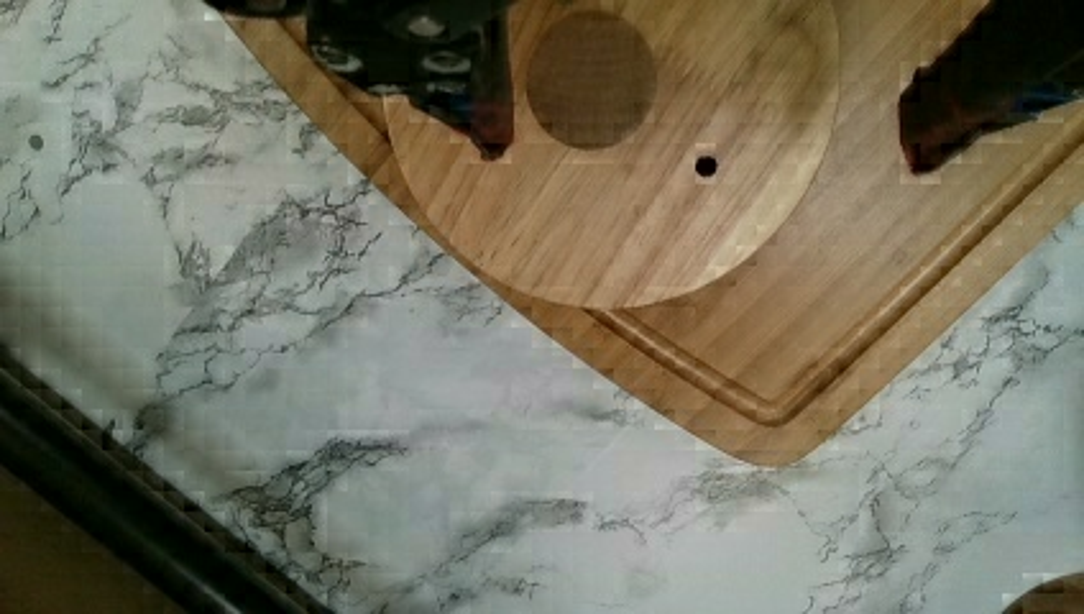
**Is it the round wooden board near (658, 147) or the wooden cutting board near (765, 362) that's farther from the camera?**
the wooden cutting board

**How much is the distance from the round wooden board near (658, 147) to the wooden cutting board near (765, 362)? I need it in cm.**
9.2 cm

